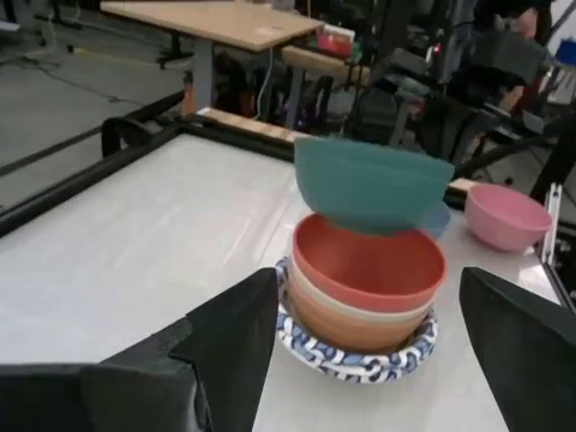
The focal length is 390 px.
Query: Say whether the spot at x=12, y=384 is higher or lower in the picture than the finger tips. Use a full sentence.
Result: In the picture, the spot at x=12, y=384 appears lower than the finger tips.
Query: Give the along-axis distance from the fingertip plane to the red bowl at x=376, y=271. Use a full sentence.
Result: The approach-axis offset between the TCP and the red bowl at x=376, y=271 is 11.9 inches.
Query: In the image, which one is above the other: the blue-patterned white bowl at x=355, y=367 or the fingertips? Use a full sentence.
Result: The fingertips appear above the blue-patterned white bowl at x=355, y=367 in the image.
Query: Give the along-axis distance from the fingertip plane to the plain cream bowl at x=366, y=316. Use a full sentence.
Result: The approach-axis offset between the TCP and the plain cream bowl at x=366, y=316 is 7.4 inches.
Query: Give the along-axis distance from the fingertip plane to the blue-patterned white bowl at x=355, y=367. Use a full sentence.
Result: The approach-axis offset between the TCP and the blue-patterned white bowl at x=355, y=367 is 7.1 inches.
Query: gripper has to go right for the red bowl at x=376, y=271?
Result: Yes
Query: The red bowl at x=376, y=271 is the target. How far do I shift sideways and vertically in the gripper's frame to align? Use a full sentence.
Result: It's 1.5 inches to the right and 6.0 inches down in the gripper's frame.
